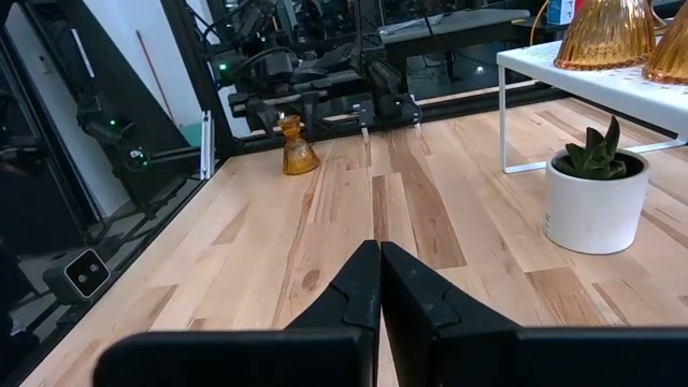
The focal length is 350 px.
What distance separates the green plant seen at (597, 204) from the camera? Roughly 28.9 centimeters from the viewpoint.
What's the distance to the point at (500, 298) from the camera position? Approximately 29.2 centimeters.
Compared with the point at (427, 232), is the point at (137, 364) closer to the camera? (Y/N) Y
What's the straight distance from the point at (427, 232) over to the green plant seen at (597, 204)? I get 16.1 centimeters.
